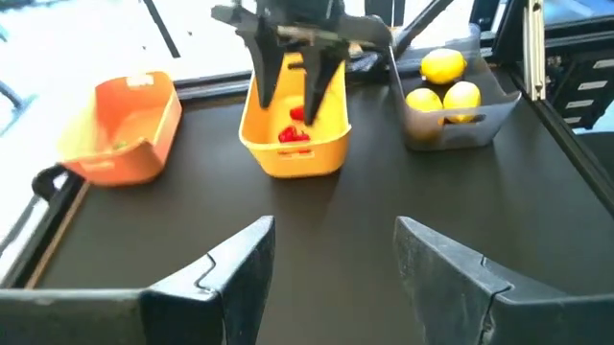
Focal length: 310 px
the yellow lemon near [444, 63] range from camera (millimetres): 474
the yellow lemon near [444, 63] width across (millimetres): 65
